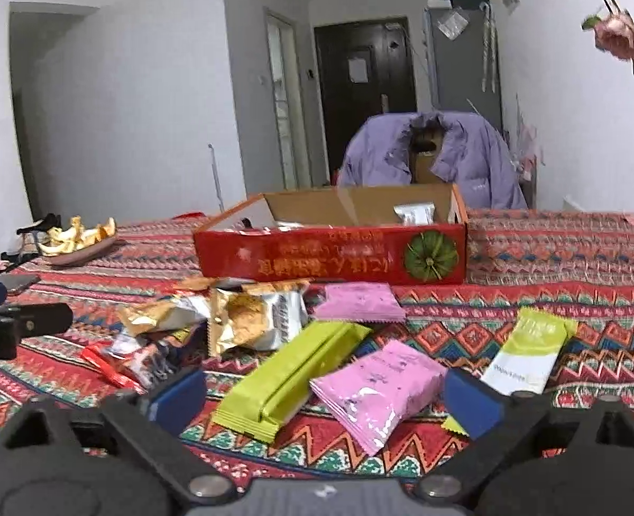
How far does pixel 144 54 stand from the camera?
276.5 cm

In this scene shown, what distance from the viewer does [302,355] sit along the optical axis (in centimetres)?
28.3

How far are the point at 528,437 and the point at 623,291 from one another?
0.397 meters

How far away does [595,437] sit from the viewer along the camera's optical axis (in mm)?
60

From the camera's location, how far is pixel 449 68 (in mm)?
2645

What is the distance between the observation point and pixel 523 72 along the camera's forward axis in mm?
1813

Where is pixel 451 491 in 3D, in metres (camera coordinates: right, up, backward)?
(0.021, -0.037, -0.052)

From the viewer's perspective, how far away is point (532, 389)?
21.3cm

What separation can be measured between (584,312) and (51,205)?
185.42 inches

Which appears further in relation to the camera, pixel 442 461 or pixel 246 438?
pixel 246 438

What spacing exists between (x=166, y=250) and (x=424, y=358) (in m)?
0.525

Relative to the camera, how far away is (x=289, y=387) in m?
0.254

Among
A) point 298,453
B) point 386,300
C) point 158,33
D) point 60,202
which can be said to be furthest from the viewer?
point 60,202

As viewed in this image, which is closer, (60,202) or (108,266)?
(108,266)

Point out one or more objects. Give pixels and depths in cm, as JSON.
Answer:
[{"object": "red box", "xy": [331, 253], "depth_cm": 43.0}, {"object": "tablecloth", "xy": [590, 277], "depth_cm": 37.4}, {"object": "pink packet", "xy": [379, 391], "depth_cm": 23.8}]

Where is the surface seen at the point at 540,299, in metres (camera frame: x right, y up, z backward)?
(0.223, -0.039, -0.348)

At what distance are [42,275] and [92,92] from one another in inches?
129.20

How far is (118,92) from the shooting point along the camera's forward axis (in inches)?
116.42
